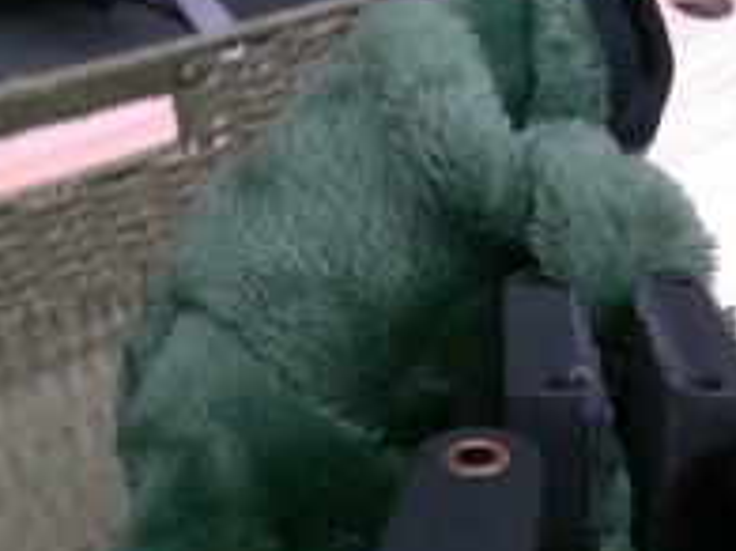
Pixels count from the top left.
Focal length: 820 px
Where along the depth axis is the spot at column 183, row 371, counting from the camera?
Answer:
4.4 inches
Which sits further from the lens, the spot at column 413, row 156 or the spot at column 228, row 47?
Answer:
the spot at column 228, row 47
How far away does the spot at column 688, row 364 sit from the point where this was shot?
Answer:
3.1 inches
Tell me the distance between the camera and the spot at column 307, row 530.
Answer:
4.5 inches
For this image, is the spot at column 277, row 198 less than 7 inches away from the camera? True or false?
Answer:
true
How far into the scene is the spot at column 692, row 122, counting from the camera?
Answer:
18.5 inches
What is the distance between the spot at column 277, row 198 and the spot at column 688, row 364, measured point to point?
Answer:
2.5 inches
